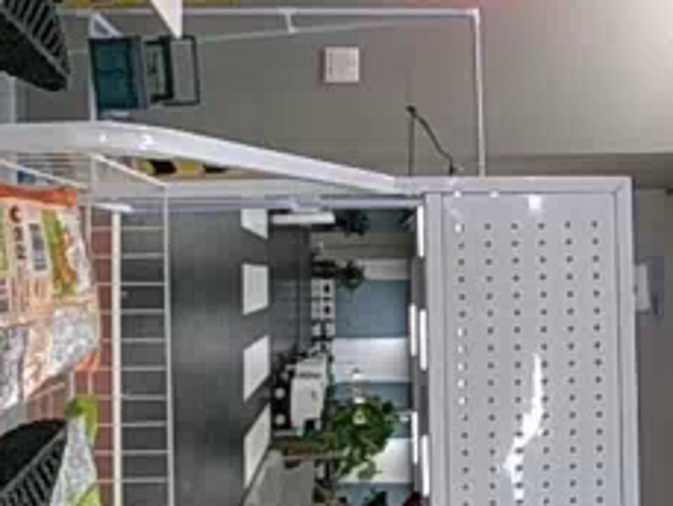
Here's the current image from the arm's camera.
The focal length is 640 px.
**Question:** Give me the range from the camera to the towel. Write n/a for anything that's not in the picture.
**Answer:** n/a

